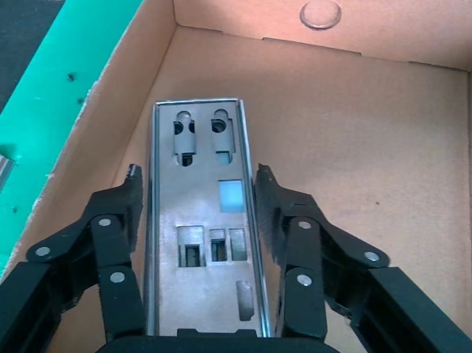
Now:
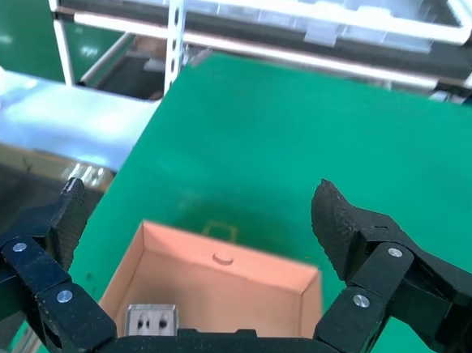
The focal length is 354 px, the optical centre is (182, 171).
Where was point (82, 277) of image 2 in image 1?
[61, 80]
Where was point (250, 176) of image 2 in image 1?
out of view
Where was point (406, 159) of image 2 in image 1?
out of view
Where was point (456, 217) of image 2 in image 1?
out of view
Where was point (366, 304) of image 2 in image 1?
on the gripper
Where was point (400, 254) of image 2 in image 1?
on the gripper
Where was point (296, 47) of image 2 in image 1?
out of view
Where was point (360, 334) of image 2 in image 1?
on the gripper
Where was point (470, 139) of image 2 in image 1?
out of view
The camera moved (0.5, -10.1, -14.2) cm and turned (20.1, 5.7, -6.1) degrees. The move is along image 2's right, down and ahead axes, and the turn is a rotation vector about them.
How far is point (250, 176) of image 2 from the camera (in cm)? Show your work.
Match in image 1: out of view, so can't triangulate
Depth by eye ≈ 48.4 cm
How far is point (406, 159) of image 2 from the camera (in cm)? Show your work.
Match in image 1: out of view, so can't triangulate
Depth by eye ≈ 52.5 cm
